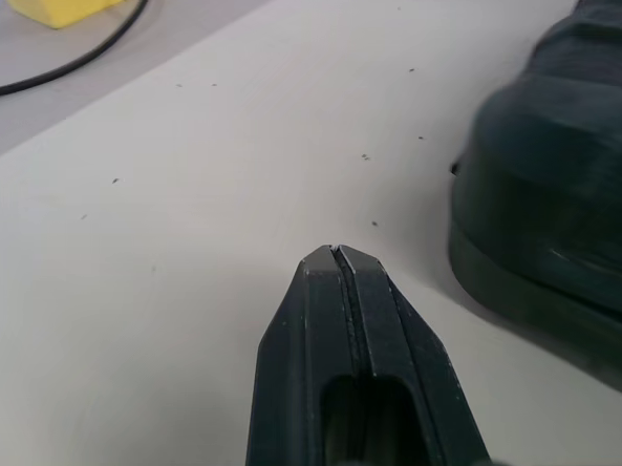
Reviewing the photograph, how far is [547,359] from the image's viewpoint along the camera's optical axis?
11.8 cm

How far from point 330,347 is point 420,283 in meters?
0.08

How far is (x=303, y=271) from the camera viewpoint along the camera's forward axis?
0.253 ft

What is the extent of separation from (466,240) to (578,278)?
0.03m

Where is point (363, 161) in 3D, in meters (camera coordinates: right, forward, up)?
(0.021, 0.170, 0.029)

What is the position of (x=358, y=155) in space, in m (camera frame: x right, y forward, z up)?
(0.019, 0.173, 0.032)

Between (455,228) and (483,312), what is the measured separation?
28 mm

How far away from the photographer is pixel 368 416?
2.46 inches

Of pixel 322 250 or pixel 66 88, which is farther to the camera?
pixel 66 88

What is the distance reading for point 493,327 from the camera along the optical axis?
126 mm

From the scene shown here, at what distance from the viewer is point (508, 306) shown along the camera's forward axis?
12.4cm

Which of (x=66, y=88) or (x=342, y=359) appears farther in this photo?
(x=66, y=88)

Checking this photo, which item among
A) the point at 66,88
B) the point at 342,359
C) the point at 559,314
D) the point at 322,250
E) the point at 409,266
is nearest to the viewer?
the point at 342,359

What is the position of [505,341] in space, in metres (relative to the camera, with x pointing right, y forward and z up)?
(0.057, 0.123, -0.032)

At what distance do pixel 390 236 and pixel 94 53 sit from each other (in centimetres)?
26.4

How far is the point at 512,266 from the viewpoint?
0.372ft

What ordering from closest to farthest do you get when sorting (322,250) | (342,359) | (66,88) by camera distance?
(342,359) → (322,250) → (66,88)

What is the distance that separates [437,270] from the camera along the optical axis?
0.457 feet

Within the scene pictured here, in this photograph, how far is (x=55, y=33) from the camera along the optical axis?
13.35 inches

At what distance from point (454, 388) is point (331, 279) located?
1.05 inches

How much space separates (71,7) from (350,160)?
305mm

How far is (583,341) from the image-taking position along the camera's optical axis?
4.52 inches

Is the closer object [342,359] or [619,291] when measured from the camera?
[342,359]
